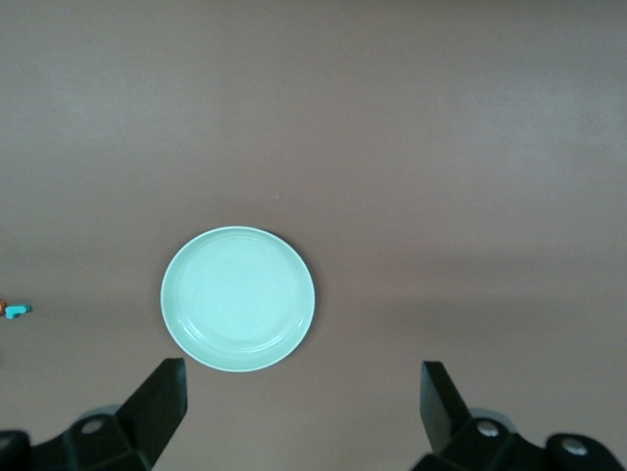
**Question:** What is the projected distance from the fingertips to the plate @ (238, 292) along the approach direction?
**Answer:** 0.375 metres.

**Question:** What lateral offset do the fingertips have to make up to be aligned with the plate?
**Answer:** 0.115 metres to the left.

